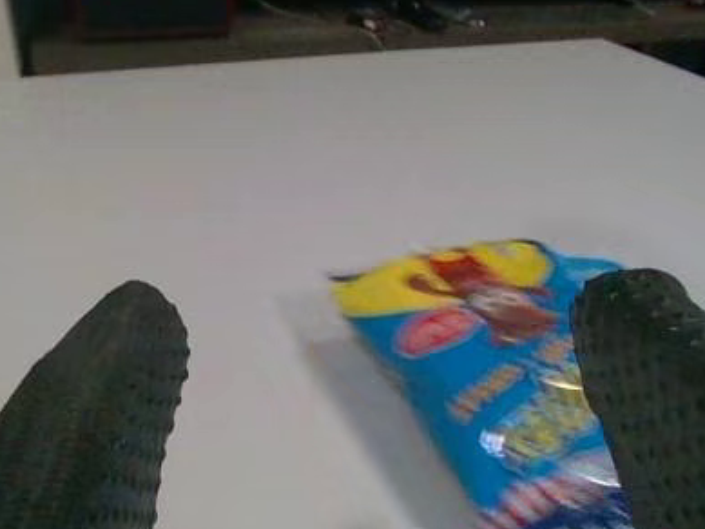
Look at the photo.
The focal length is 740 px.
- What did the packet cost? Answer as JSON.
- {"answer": "can't tell from the photo"}
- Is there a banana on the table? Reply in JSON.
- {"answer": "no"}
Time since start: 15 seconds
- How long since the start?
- 15 seconds
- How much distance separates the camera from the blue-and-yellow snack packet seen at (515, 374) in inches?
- It's 9.6 in away.
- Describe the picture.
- A shiny, colorful packet lies on a white table between two dark, textured gripper fingers.
